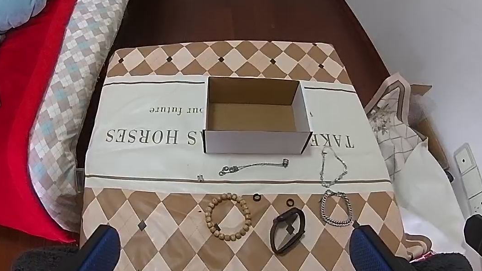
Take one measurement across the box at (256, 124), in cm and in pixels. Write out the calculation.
True span ~ 14.2 cm
Edge pixels: (256, 154), (258, 78)
Span in pixels = sqrt((258 - 256)**2 + (154 - 78)**2) = 76 px
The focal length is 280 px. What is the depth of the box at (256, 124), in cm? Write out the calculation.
Depth = focal length * true span / span in pixels = 280 * 14.2 / 76 = 52.3 cm
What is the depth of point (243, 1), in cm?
154.6
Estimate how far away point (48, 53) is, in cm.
55.3
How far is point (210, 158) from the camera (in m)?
0.489
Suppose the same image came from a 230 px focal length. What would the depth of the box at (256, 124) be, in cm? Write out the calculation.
Depth = focal length * true span / span in pixels = 230 * 14.2 / 76 = 43.0 cm
